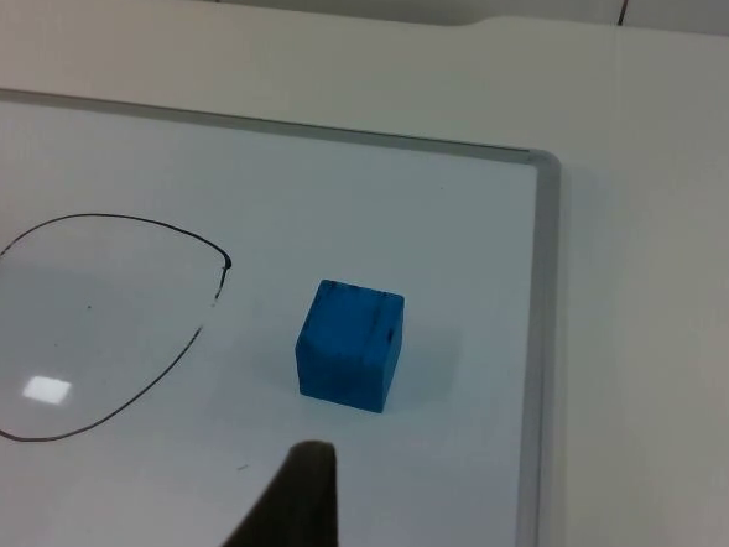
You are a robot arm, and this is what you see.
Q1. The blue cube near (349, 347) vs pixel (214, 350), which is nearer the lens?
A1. Pretty sure it's the blue cube near (349, 347).

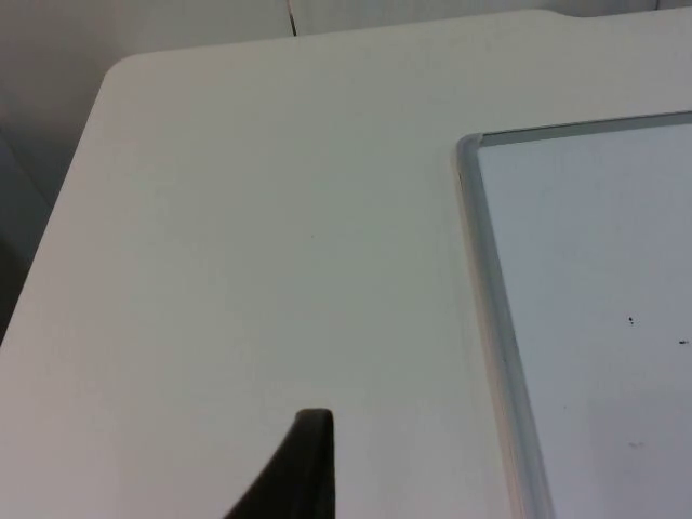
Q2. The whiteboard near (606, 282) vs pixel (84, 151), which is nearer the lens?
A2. Pretty sure it's the whiteboard near (606, 282).

